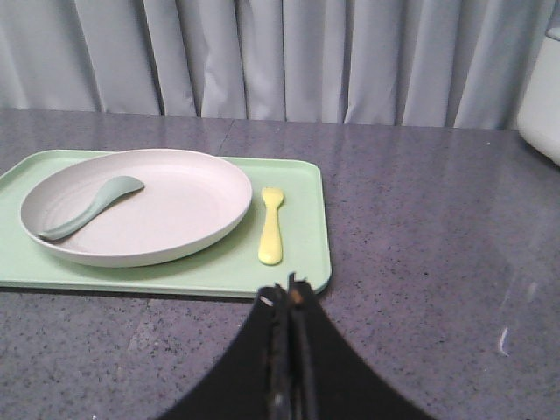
(1) Pixel (139, 318) or the teal spoon at (98, 202), which one's closer?
Solution: pixel (139, 318)
(2) Is pixel (293, 83) nearer to the camera than the pale-yellow fork at (272, 226), or the other way round?
Solution: the pale-yellow fork at (272, 226)
(3) Which lies at a shorter distance from the camera: pixel (185, 381) or pixel (397, 200)?
Solution: pixel (185, 381)
(4) Let me know the depth of pixel (391, 297). (in inches)
Solution: 14.2 inches
(5) the depth at pixel (172, 224) in inches?
Solution: 17.4 inches
(6) If you measured straight from pixel (172, 224) to pixel (299, 109) with a ruler, what would you get in inches?
Solution: 15.0 inches
